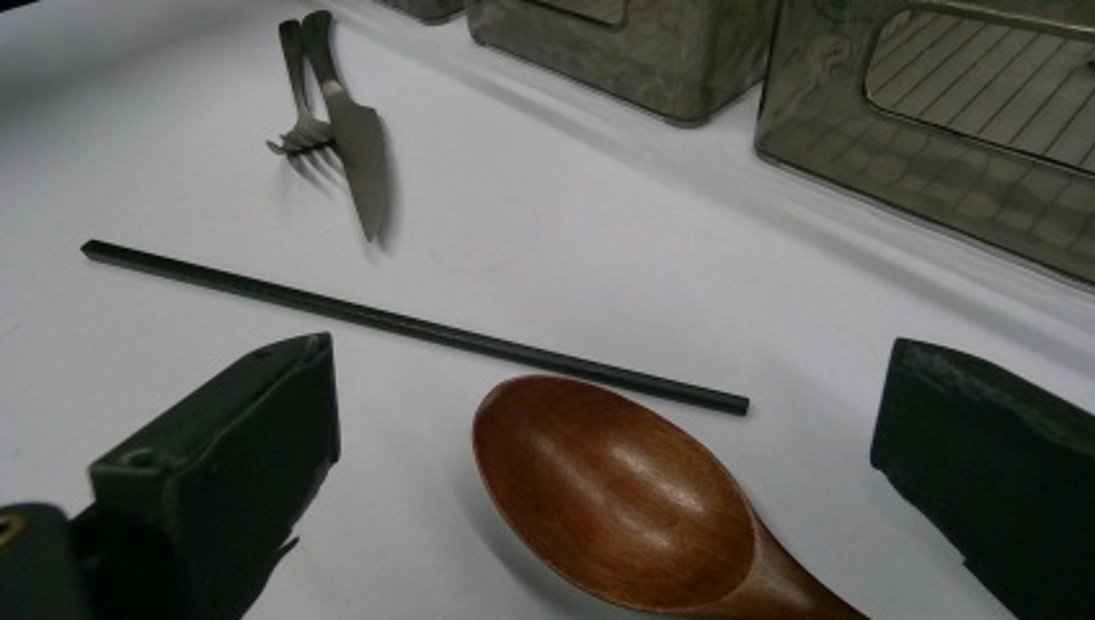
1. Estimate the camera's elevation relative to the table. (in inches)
5.0
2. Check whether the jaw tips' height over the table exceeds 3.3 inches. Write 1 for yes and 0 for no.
0
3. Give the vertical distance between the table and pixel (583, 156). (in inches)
0.0
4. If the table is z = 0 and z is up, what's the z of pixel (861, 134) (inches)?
0.8
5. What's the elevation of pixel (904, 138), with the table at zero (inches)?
0.9
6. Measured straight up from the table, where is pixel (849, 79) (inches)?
1.4
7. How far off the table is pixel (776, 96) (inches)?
0.9
